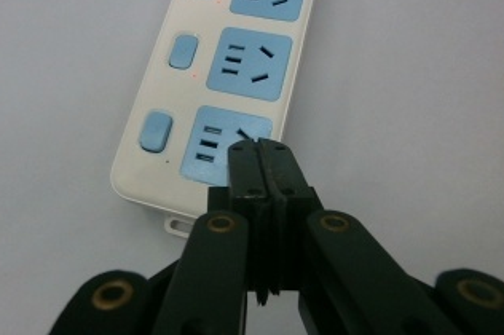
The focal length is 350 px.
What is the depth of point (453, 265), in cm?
15.4
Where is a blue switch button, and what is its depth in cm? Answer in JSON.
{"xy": [157, 130], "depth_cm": 15.7}
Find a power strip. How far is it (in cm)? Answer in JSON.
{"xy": [219, 77], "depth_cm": 16.1}
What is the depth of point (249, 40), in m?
0.165
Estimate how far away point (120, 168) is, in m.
0.156
